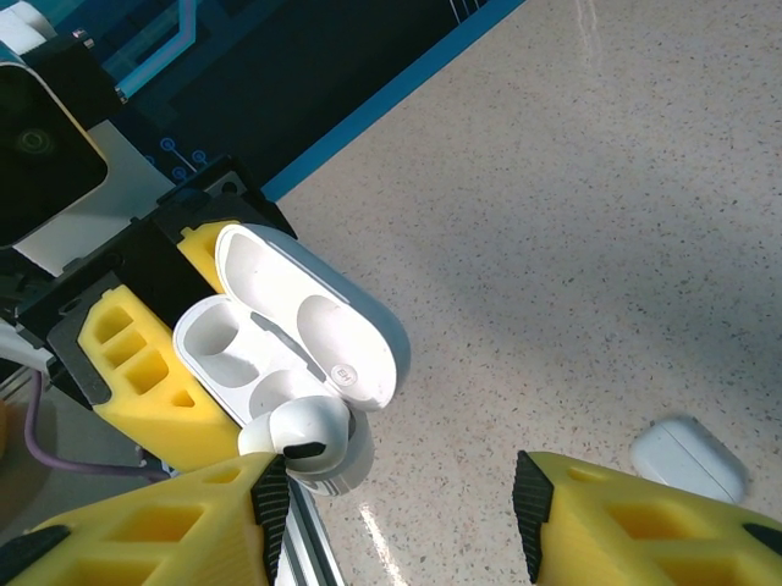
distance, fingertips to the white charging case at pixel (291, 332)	4.0 cm
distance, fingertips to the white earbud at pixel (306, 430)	2.0 cm
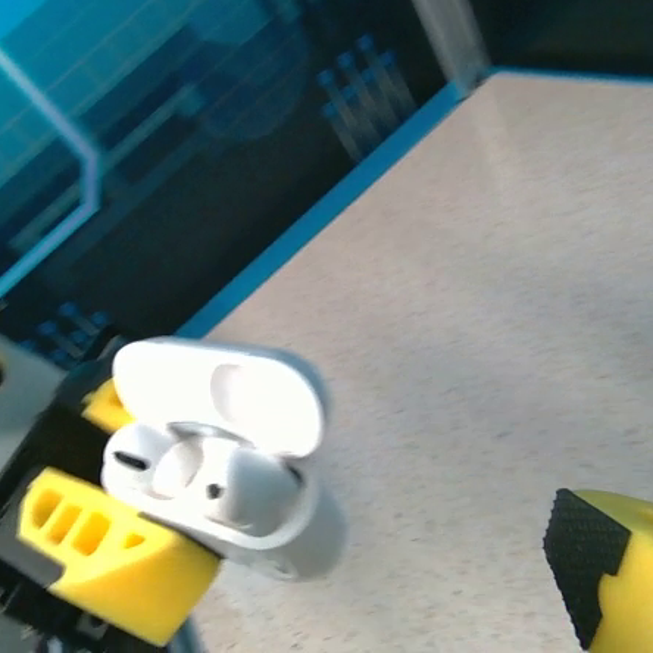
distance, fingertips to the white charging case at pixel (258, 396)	3.3 cm
